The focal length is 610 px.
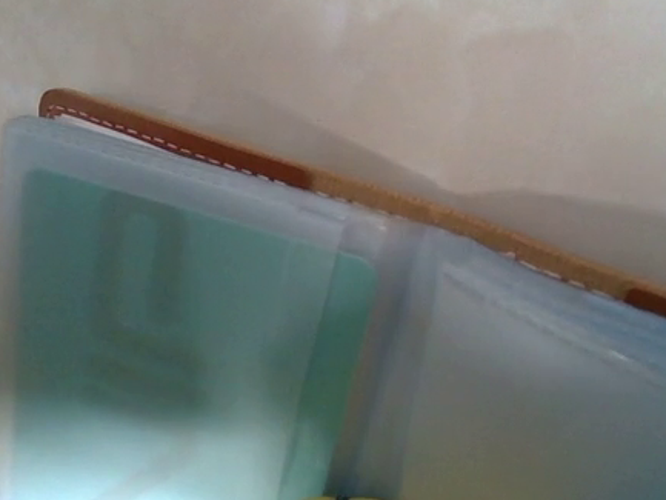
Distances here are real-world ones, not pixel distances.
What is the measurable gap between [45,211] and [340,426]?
0.055m

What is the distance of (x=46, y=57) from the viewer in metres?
0.117

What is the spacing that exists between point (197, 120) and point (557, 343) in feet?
0.217

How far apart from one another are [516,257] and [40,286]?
72 millimetres

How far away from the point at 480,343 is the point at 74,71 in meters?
0.090

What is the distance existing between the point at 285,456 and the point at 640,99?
65 millimetres

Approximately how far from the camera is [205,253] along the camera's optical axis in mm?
85

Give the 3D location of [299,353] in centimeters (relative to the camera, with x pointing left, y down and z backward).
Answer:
(0.5, 1.4, -8.2)

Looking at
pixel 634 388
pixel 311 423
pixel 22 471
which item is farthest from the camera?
pixel 22 471

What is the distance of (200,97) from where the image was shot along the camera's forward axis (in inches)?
3.91

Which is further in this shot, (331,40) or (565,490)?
(331,40)

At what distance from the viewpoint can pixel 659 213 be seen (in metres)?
0.068

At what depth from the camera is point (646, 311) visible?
6.8 cm

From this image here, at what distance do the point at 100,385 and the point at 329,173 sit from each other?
0.050m

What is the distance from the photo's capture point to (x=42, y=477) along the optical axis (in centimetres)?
10.4

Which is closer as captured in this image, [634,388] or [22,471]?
[634,388]

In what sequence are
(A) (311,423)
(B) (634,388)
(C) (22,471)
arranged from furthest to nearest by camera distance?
(C) (22,471), (A) (311,423), (B) (634,388)

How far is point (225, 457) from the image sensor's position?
0.090m

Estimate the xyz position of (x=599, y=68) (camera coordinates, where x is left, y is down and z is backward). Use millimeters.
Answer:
(-30, -20, -70)

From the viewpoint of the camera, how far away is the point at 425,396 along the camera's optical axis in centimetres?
7.4

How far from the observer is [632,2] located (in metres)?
0.067

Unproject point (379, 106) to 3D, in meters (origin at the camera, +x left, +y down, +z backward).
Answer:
(-0.006, -0.019, -0.084)
